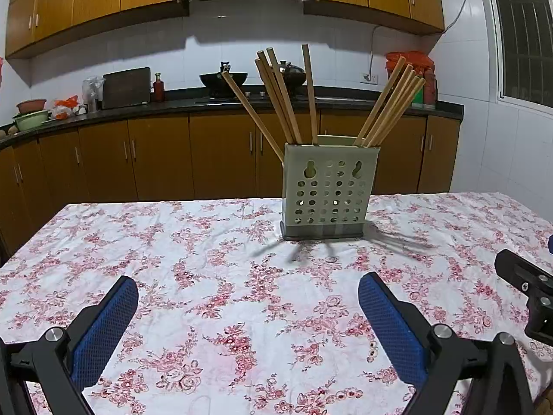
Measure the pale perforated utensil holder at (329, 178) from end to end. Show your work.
Actual size ≈ 15.1 cm
Endpoints: (327, 238), (332, 136)
Size in pixels = √((332 − 327)² + (238 − 136)²) = 102 px
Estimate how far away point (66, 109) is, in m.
1.696
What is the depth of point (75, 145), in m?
1.416
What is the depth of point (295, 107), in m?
1.407
